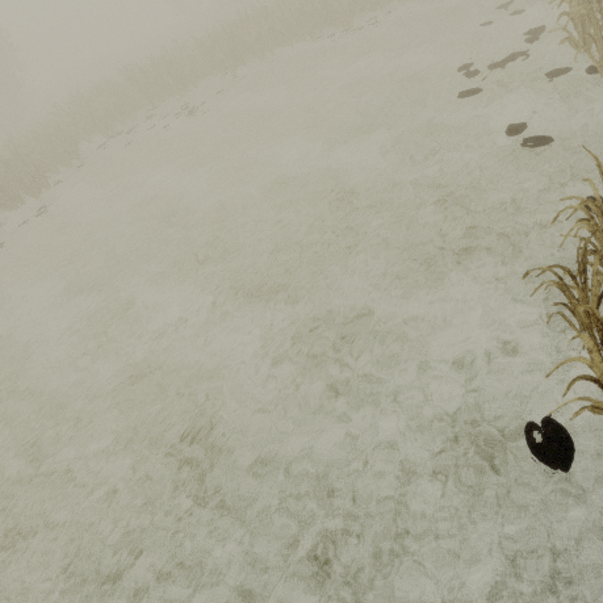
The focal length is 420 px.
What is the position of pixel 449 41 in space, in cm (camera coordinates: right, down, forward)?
(444, -778, 1179)

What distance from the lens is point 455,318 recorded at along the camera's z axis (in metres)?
5.38

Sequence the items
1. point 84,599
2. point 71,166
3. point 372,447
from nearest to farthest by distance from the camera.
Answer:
point 372,447 < point 84,599 < point 71,166

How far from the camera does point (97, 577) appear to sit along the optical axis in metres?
5.30

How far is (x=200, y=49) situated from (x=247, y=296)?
17.6 meters

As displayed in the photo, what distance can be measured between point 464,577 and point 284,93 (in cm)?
1508

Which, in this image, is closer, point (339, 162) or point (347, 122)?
point (339, 162)

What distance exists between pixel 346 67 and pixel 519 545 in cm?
1467

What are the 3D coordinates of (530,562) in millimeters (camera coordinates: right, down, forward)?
(1889, 2141, 3428)

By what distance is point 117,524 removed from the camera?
5.67 metres

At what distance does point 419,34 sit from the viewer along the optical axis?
1323 cm

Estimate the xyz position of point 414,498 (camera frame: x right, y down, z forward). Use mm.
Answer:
(1139, 1950, 4217)

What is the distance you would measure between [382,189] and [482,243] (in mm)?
2737

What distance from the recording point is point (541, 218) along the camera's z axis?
5758 millimetres

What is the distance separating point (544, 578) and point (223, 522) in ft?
10.8

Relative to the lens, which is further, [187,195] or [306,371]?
[187,195]

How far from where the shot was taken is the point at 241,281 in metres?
8.15

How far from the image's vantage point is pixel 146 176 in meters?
14.8

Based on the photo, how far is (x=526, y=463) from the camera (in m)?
3.90

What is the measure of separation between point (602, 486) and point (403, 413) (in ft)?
6.48

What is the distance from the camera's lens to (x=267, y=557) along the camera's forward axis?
4528mm

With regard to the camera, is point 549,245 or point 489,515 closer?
point 489,515

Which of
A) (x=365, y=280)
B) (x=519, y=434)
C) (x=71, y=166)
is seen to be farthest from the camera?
(x=71, y=166)
